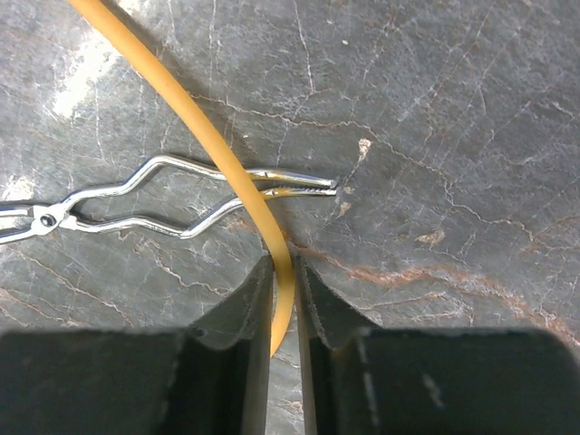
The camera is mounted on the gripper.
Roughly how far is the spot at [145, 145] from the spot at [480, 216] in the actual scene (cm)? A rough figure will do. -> 13 cm
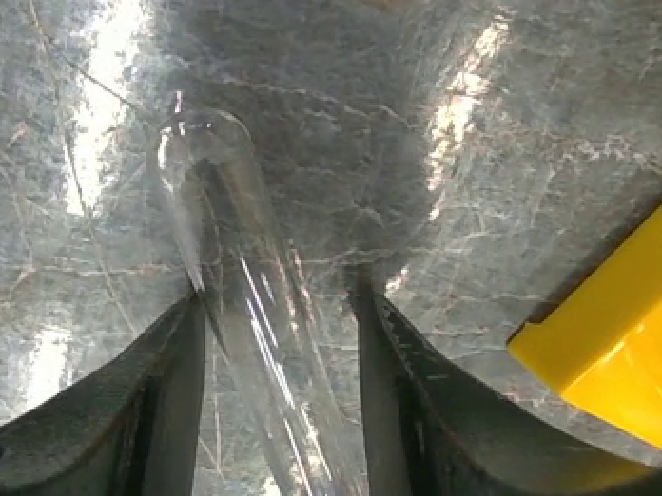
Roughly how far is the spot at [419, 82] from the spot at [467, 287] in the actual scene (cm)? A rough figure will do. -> 5 cm
